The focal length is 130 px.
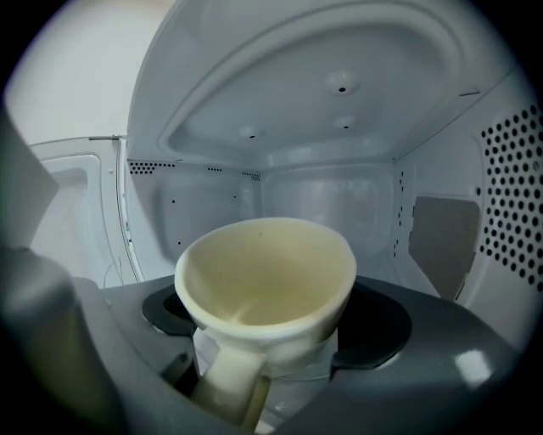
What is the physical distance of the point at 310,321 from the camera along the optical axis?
39mm

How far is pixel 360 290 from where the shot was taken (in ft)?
0.170

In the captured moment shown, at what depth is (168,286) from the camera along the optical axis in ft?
0.180

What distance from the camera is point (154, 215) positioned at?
0.119m

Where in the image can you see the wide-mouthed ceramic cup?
[266,273]

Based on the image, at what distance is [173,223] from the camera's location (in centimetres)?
14.4

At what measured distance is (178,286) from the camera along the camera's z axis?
0.173ft

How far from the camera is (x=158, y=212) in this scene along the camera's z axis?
4.88 inches
